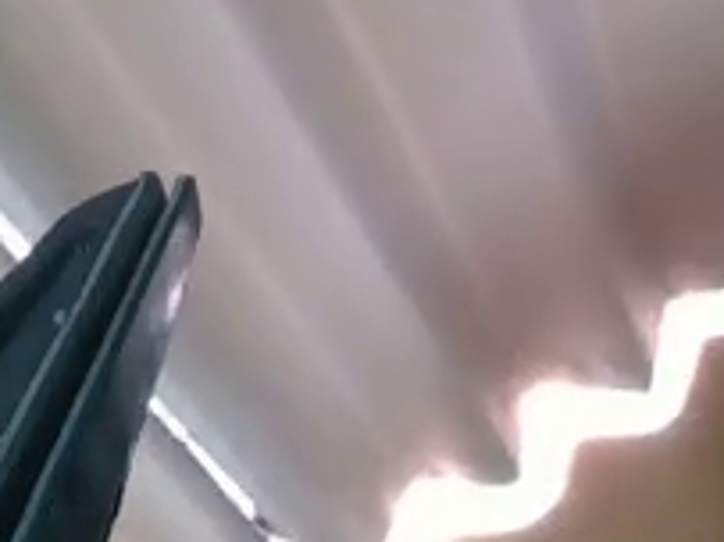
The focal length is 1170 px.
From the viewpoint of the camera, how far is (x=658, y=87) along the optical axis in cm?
95.5

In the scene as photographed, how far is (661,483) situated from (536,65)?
0.481 m

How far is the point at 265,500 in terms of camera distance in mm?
1053

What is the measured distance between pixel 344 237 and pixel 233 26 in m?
0.207

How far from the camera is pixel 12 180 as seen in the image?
2.469 feet

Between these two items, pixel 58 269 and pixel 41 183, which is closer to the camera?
pixel 58 269

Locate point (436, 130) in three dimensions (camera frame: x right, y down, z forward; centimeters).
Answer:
(5.9, -10.8, 89.3)

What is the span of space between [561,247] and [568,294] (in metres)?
0.066

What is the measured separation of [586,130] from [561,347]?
25.8 centimetres

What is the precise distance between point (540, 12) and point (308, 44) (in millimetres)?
191

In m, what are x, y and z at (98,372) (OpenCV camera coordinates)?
(-0.027, 0.011, 0.126)

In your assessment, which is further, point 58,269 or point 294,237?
point 294,237

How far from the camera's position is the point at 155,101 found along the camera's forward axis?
79.5 centimetres

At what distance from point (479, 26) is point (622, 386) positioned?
0.500m

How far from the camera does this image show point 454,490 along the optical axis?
1.197 meters

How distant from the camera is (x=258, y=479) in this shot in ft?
3.381

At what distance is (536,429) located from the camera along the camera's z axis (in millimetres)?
1195

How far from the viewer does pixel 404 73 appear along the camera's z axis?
2.790 feet

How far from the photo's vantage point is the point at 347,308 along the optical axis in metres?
0.960

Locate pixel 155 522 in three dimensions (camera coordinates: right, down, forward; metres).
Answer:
(-0.172, 0.214, 1.023)
